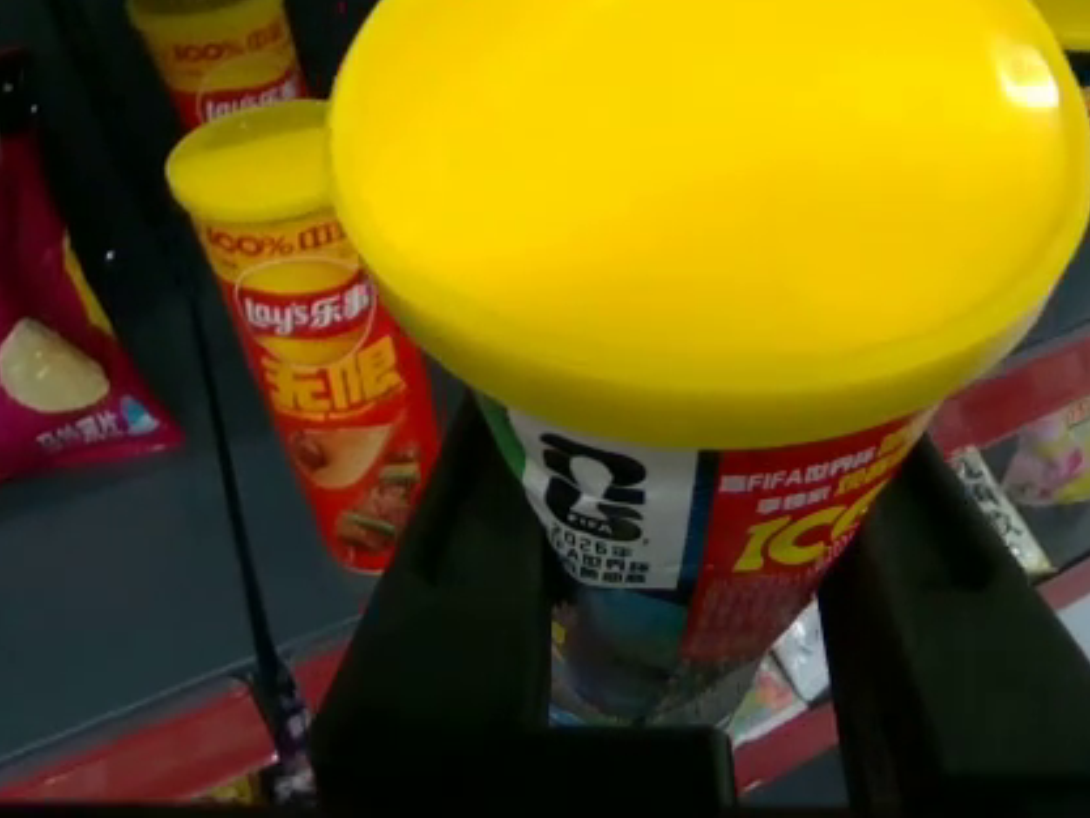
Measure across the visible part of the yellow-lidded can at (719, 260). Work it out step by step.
Real size ≈ 5.0 cm
Edge pixels: (457, 374), (1078, 105)
Apparent size = √((1078 - 457)² + (374 - 105)²) = 677 px
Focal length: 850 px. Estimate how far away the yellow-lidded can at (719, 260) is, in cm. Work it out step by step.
Distance from the camera = focal length × real size / apparent size = 850 × 5.0 / 677 = 6.3 cm
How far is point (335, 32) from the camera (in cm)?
50.8
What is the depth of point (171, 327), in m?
0.535
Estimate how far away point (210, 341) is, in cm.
52.7
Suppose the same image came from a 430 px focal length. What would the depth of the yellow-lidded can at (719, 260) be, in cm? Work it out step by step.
Distance from the camera = focal length × real size / apparent size = 430 × 5.0 / 677 = 3.2 cm
